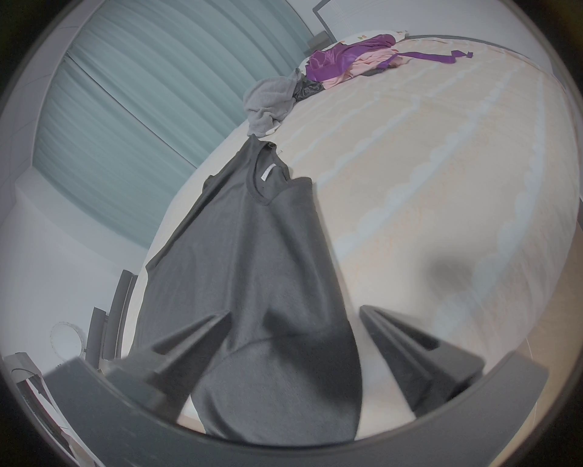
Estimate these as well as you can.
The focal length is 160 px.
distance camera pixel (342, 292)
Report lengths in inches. 3.7 in
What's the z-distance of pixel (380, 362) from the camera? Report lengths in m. 0.061 m
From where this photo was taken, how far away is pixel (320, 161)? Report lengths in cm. 17.8 cm
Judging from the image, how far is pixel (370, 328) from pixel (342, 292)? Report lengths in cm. 2.8 cm
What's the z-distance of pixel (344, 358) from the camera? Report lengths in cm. 7.0 cm
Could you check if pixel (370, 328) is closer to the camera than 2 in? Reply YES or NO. NO
